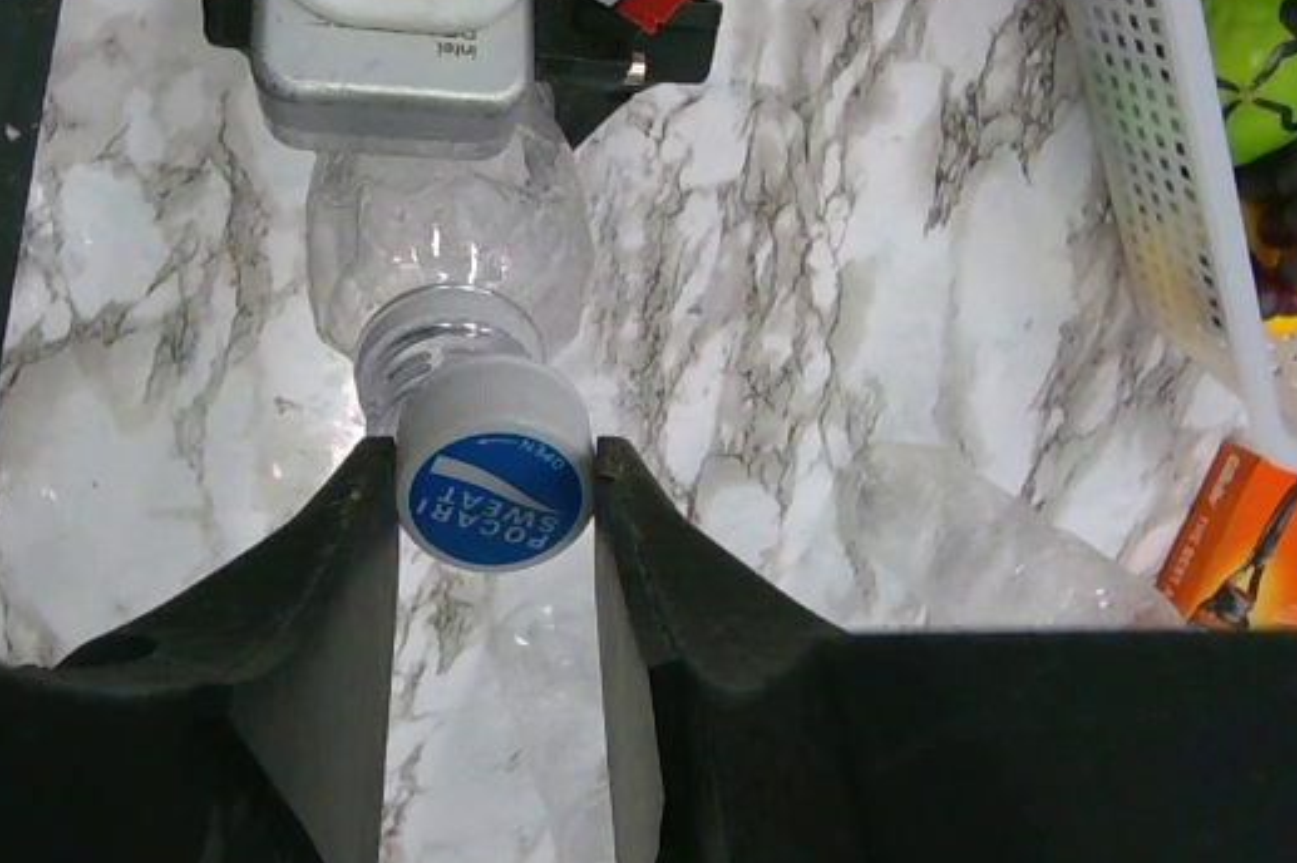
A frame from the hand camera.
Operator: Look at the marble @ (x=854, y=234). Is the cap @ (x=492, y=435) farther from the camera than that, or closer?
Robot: closer
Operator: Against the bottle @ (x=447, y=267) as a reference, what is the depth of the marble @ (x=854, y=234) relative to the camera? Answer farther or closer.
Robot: farther
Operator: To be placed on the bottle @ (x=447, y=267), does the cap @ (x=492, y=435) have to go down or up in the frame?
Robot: up
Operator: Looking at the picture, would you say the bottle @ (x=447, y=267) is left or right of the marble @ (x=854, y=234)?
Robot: left
